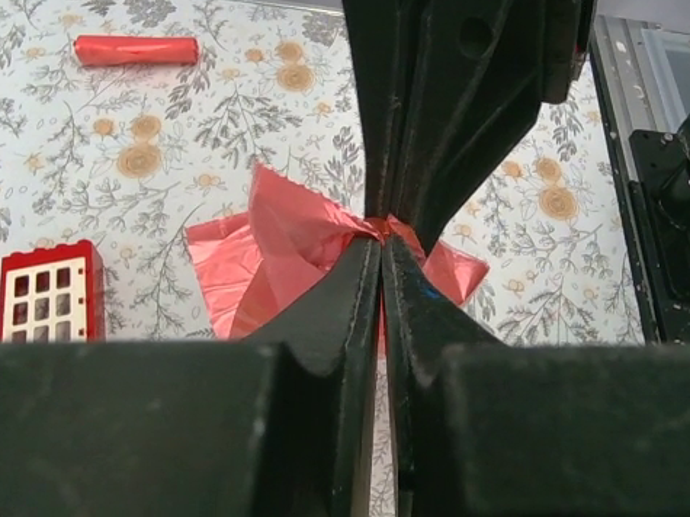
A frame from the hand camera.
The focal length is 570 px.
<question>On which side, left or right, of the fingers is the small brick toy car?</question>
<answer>left</answer>
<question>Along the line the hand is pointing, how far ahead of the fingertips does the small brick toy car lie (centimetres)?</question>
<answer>11.3 cm</answer>
